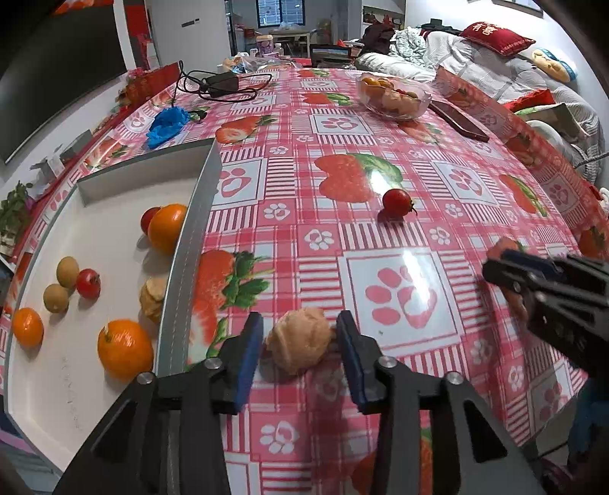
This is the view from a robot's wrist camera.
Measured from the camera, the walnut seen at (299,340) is 10.0 centimeters away.
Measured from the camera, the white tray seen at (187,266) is 12.8 centimeters away.
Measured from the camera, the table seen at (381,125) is 26.9 centimeters away.
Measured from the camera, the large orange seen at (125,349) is 8.8 centimeters away.
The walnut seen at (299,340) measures 3.2 centimeters across.
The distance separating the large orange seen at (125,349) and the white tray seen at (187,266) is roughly 6.2 centimeters.
